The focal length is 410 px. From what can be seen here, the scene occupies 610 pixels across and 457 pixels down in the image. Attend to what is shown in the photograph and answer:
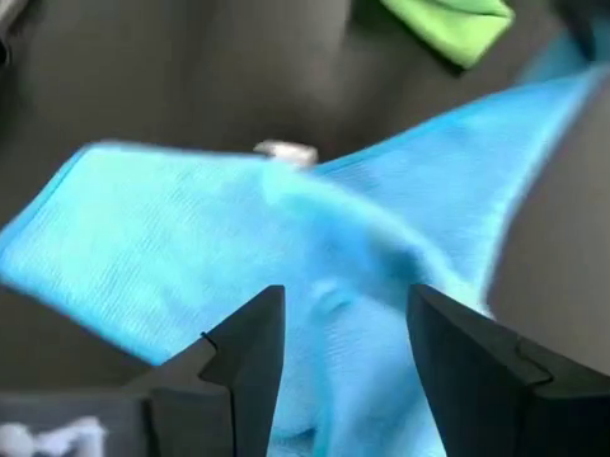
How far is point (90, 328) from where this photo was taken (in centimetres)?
16.6

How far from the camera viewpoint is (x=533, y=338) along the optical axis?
0.718ft

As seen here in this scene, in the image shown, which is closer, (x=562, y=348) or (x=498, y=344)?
(x=498, y=344)

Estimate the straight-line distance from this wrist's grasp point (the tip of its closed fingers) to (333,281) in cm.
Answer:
8.4

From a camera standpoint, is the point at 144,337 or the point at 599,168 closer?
the point at 144,337

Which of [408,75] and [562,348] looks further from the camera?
[408,75]

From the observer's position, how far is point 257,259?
0.192 meters

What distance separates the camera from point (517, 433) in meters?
0.059

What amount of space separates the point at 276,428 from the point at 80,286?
0.330ft

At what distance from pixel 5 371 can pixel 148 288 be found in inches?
2.28

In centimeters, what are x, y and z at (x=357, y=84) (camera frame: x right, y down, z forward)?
(3.3, -9.1, 26.1)

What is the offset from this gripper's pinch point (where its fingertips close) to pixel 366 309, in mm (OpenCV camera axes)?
(17, 18, 81)

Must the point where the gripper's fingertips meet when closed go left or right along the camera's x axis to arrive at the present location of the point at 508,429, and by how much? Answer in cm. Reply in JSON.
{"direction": "right", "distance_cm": 2.0}

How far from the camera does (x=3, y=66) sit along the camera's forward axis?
0.194 m

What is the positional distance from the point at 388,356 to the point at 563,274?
0.438ft

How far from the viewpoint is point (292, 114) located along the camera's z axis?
0.237 metres

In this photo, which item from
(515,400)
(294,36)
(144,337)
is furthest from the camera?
(294,36)

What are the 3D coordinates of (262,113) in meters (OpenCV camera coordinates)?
(-0.024, -0.065, 0.233)

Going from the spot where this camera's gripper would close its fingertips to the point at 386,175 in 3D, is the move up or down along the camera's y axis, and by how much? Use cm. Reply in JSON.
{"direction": "up", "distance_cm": 4.7}

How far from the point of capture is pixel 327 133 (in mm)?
239

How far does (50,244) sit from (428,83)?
0.796 feet

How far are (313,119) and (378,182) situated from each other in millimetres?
58

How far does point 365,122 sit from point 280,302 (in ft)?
0.595

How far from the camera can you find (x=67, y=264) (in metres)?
0.174

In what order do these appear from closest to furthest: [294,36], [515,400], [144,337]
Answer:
[515,400], [144,337], [294,36]

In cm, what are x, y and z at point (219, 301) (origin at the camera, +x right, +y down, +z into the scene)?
(-3.8, 3.2, 18.2)

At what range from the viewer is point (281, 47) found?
257mm
